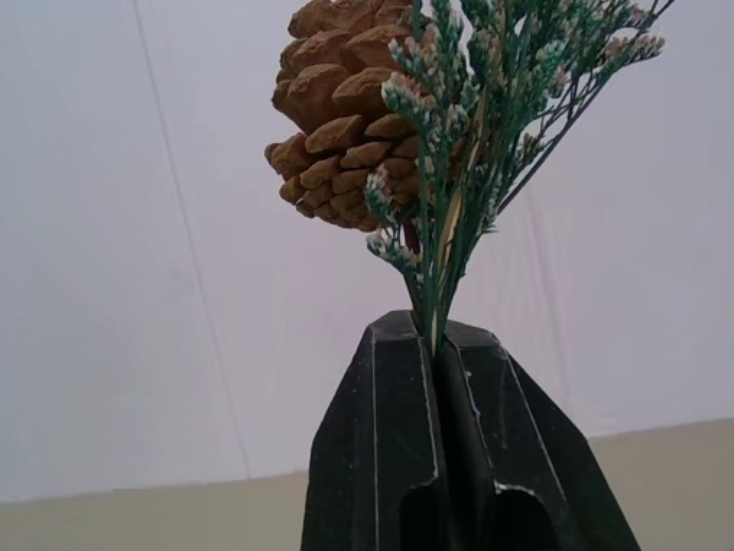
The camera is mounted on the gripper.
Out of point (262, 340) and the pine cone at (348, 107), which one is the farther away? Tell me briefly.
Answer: Point (262, 340) is the farther one.
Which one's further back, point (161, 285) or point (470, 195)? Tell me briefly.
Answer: Point (161, 285), it's more distant.
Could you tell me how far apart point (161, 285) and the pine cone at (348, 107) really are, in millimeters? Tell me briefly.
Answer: The distance is about 657 mm.
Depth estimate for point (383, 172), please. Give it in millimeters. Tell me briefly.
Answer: Point (383, 172) sits about 94 mm away.
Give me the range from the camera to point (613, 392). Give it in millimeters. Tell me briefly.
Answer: It's 596 mm away.
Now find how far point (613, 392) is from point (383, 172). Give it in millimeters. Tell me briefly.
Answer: I get 581 mm.
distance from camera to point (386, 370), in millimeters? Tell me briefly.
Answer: I'd estimate 74 mm.
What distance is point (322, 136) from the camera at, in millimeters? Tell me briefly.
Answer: Around 97 mm.
